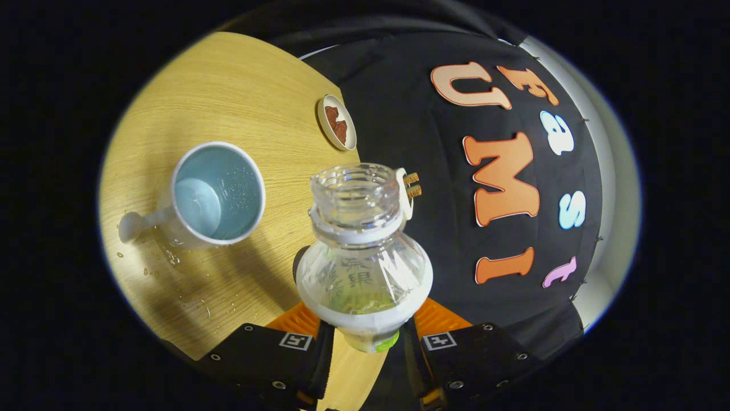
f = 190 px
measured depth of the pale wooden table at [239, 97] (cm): 20
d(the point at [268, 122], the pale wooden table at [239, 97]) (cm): 9
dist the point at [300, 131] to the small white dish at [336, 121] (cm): 19
